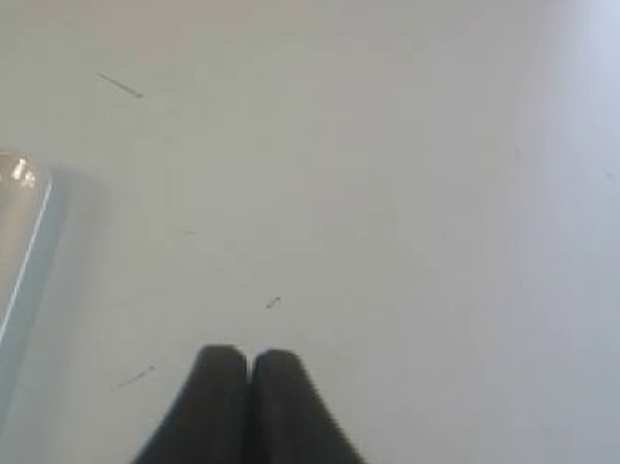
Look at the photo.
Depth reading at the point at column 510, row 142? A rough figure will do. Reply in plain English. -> Roughly 45 cm from the viewpoint.
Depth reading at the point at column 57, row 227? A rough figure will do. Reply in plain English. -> Roughly 38 cm from the viewpoint.
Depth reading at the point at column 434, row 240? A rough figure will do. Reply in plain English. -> Roughly 39 cm from the viewpoint.
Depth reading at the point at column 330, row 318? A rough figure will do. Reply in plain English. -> Roughly 35 cm from the viewpoint.
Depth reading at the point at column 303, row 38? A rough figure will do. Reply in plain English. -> Roughly 53 cm from the viewpoint.
